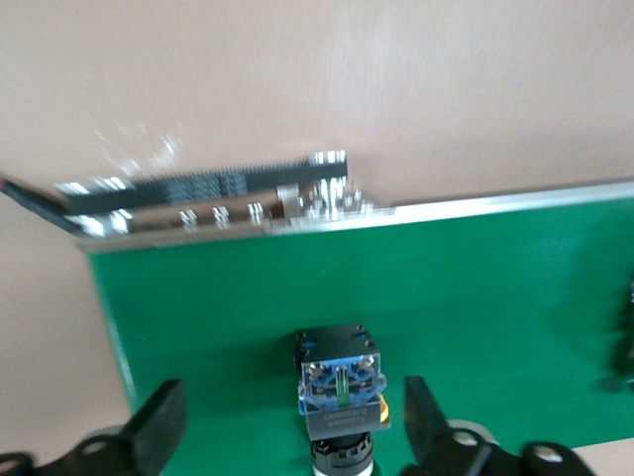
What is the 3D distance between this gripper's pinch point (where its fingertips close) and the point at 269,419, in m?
0.039

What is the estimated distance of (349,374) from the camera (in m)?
0.160

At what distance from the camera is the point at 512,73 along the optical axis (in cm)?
22.5

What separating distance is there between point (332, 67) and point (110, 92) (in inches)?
4.67

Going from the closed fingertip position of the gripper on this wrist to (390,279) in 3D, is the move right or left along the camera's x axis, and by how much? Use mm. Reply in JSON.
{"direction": "right", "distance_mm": 43}

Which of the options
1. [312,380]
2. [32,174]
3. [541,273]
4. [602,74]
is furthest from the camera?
[602,74]

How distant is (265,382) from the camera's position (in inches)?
7.22

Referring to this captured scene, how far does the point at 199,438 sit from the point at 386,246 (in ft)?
0.432

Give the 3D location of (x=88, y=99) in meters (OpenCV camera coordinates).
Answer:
(-0.121, -0.075, 0.199)

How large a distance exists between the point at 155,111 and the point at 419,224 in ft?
0.495

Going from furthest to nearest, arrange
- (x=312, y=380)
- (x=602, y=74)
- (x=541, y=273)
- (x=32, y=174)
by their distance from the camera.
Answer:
(x=602, y=74) → (x=32, y=174) → (x=541, y=273) → (x=312, y=380)

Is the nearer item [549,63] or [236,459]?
[236,459]

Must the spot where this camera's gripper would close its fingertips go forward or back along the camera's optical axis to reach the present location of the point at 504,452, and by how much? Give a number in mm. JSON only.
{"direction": "back", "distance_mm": 57}

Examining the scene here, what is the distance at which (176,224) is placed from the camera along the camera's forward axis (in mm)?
170

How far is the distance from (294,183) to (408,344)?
95 mm

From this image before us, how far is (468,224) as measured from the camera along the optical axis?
0.173 meters

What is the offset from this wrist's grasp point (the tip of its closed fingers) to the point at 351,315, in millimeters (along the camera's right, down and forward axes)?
(25, -28, 15)

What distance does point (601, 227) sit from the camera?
0.183 meters

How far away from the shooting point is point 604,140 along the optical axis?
0.804 ft

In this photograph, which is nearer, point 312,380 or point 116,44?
point 312,380

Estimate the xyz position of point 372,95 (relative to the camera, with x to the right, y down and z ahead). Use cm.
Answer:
(3.0, -8.3, 21.8)

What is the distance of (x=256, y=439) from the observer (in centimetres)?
19.2

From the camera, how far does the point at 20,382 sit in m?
0.239

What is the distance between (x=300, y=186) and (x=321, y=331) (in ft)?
0.227

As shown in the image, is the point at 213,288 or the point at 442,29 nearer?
the point at 213,288

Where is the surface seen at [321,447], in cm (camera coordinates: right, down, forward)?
(0.1, 9.4, 17.5)

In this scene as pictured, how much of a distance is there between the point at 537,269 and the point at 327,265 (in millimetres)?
103
